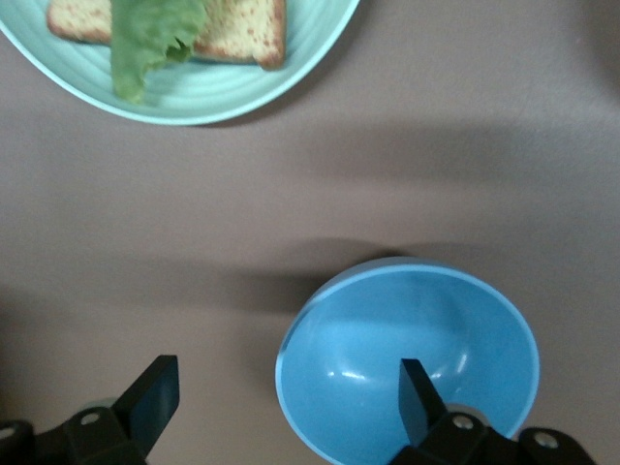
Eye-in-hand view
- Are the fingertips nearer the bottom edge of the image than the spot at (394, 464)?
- no
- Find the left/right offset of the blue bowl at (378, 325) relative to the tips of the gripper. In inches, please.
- right by 2.0 in
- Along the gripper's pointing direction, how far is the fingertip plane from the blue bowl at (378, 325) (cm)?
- 7.5 cm
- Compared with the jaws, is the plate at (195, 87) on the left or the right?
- left
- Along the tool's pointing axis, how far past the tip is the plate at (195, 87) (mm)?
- 47 mm
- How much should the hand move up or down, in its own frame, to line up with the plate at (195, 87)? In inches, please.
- up by 5.4 in
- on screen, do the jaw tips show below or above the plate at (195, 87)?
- below
